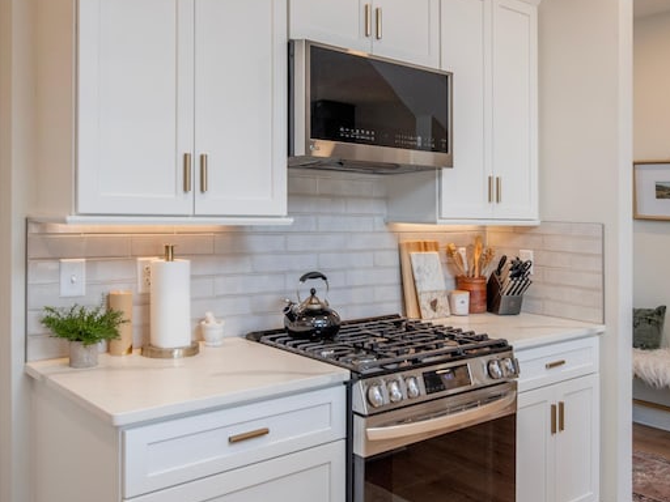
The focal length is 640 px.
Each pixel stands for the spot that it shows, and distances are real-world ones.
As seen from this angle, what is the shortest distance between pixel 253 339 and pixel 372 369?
576 mm

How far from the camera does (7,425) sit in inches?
75.9

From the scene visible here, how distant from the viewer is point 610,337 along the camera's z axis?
2.88 m

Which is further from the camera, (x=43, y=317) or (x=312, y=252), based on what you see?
(x=312, y=252)

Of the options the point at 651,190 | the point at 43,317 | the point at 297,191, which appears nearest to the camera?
the point at 43,317

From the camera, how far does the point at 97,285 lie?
209 cm

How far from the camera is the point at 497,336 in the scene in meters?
2.59

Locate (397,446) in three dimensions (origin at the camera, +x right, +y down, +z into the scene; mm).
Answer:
(188, 595, 1978)

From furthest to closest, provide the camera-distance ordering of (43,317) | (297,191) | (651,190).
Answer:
(651,190), (297,191), (43,317)

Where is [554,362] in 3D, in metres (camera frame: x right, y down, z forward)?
(0.89, 0.45, 2.66)

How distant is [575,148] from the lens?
2.99 meters

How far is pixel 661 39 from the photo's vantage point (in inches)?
172

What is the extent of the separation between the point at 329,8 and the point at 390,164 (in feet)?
1.97

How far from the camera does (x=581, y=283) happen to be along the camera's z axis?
9.67ft

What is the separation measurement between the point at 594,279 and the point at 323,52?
64.1 inches

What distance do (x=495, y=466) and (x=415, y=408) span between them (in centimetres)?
52

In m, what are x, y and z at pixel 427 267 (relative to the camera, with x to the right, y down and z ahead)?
(0.42, 0.07, 2.96)

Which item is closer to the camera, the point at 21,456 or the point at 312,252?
the point at 21,456

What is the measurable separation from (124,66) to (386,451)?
1357 millimetres

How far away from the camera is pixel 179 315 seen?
204 centimetres

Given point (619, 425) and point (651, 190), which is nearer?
point (619, 425)

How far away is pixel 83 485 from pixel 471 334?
1456 millimetres

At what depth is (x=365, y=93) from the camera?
2225 mm
